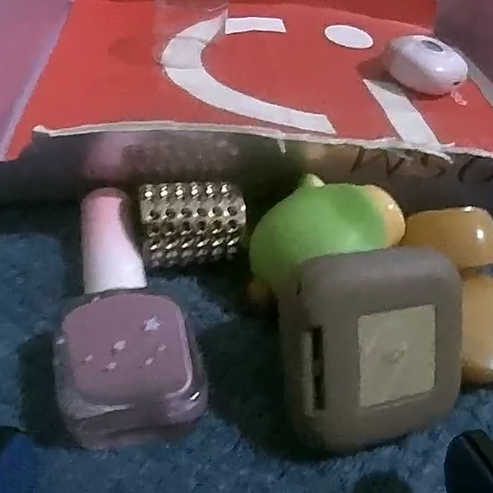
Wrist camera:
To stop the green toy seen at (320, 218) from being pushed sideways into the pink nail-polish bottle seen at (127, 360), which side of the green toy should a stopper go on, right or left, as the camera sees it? Left.
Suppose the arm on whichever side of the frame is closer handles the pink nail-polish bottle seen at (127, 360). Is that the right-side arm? No.
